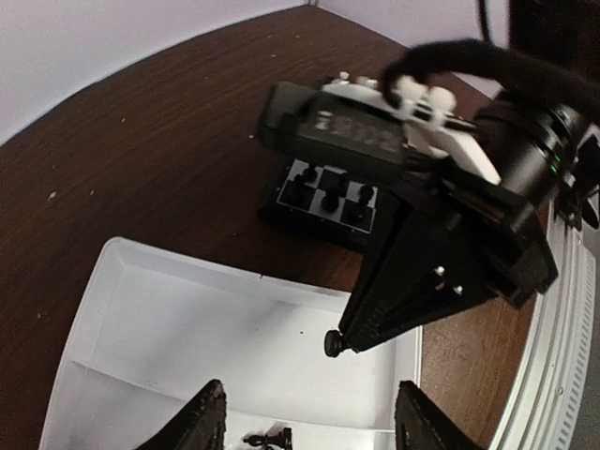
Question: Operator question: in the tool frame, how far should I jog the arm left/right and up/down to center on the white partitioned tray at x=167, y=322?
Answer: To line the gripper up with the white partitioned tray at x=167, y=322 in its own frame, it should move 12.0 cm to the left and 7.9 cm down.

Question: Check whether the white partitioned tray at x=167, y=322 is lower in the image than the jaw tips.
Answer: No.

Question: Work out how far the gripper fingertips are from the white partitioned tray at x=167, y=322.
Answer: From the fingertips, the distance to the white partitioned tray at x=167, y=322 comes to 18.9 cm.

